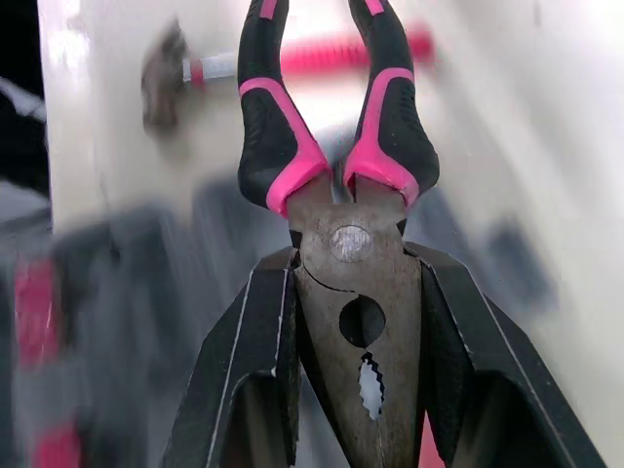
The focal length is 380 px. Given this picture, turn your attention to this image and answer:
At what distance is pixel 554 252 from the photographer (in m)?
0.187

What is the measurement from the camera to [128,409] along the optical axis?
0.171m

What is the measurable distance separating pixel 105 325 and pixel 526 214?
22.0 centimetres

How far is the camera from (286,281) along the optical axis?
7.6 cm

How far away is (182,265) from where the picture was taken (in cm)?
18.4

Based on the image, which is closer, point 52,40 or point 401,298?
point 401,298

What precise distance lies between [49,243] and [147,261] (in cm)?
5.0

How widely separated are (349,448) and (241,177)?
0.062m

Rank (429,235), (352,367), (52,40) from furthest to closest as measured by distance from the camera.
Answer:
(52,40) > (429,235) > (352,367)

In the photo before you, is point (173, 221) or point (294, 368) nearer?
point (294, 368)

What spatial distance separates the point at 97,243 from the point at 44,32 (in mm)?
181

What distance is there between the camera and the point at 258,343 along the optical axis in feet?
0.199

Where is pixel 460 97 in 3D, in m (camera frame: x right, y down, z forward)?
(0.087, -0.081, 0.223)

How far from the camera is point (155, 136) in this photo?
224mm

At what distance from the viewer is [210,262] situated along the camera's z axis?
0.601ft

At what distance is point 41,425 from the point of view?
16.1cm

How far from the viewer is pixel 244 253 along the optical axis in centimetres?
18.9

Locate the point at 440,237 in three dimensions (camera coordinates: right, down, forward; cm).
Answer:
(6.3, 0.1, 18.7)

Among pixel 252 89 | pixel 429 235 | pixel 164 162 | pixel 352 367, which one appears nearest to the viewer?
pixel 352 367

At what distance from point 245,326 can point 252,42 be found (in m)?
0.083

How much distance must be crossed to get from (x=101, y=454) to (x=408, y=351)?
0.164 metres

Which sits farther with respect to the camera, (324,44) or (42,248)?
(324,44)

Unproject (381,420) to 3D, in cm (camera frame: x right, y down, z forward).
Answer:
(1.2, 3.2, 6.5)
